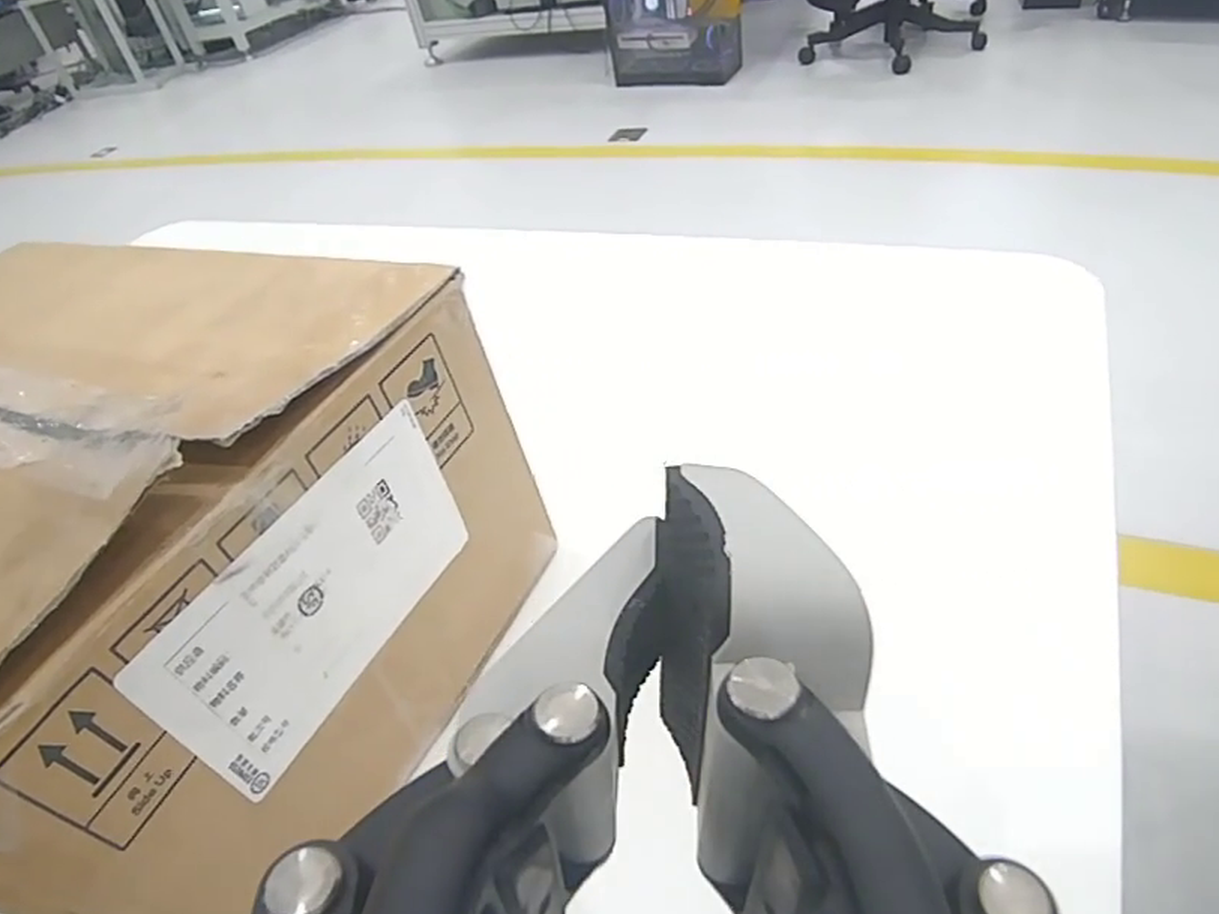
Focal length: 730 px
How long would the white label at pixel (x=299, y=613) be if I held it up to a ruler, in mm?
around 127 millimetres

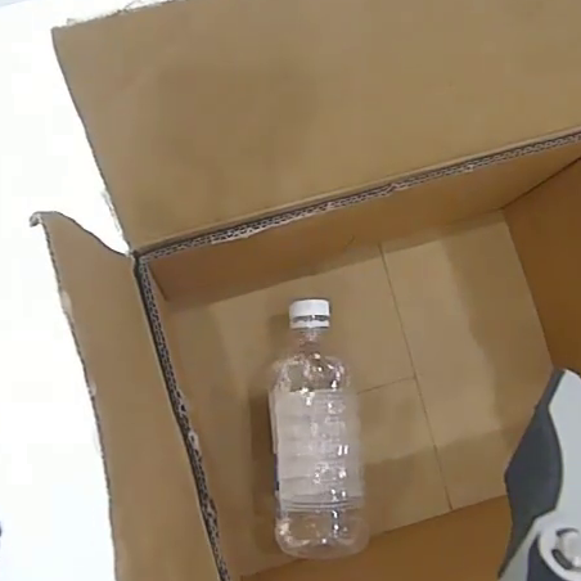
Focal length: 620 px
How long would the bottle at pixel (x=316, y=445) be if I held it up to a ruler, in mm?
around 184 millimetres

